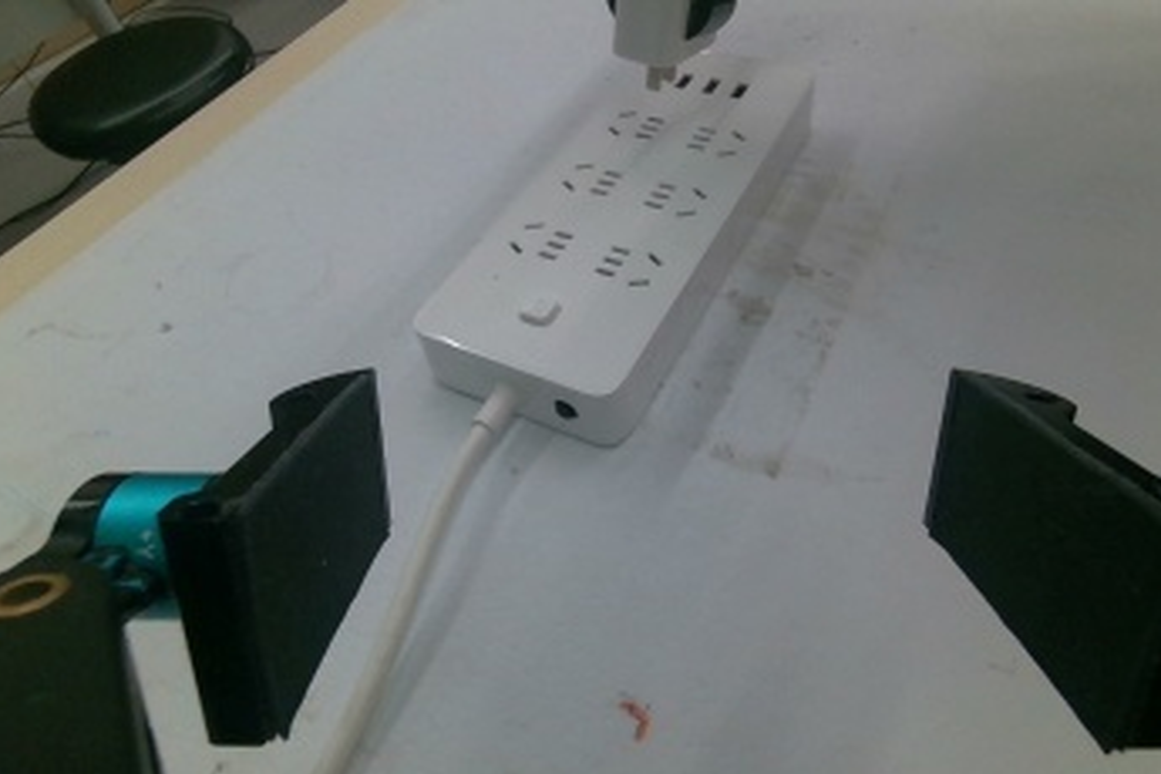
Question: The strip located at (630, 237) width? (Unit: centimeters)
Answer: 9.1 cm

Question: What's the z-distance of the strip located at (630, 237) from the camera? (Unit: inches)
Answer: 11.2 in

